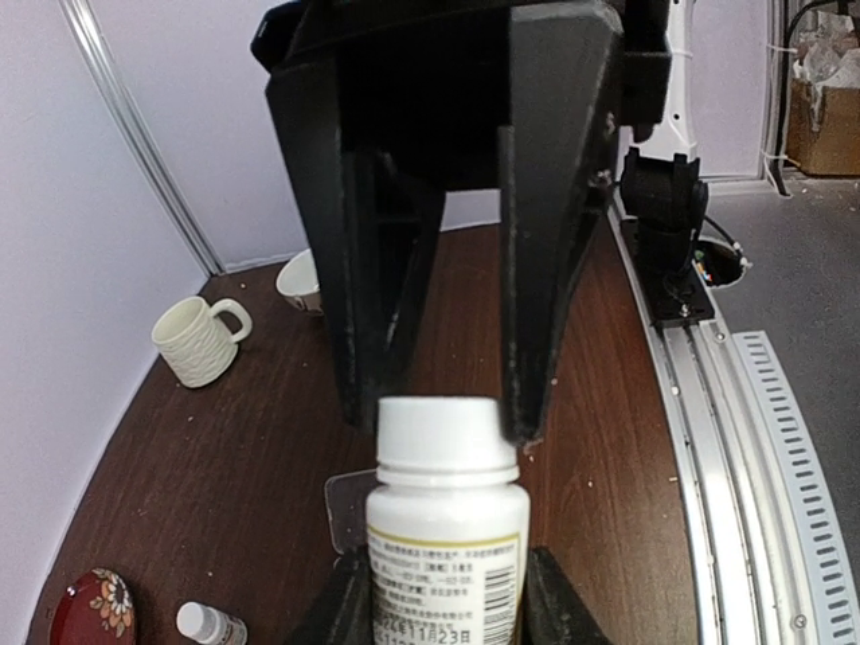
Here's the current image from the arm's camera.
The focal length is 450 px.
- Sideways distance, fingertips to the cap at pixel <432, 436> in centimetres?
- 0.3 cm left
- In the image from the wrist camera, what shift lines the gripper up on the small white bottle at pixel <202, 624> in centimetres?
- 18.3 cm left; 21.8 cm down
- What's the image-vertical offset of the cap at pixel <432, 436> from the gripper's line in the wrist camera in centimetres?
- 3.9 cm up
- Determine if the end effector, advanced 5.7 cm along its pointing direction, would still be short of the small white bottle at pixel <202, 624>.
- yes
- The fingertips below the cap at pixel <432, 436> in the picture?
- yes
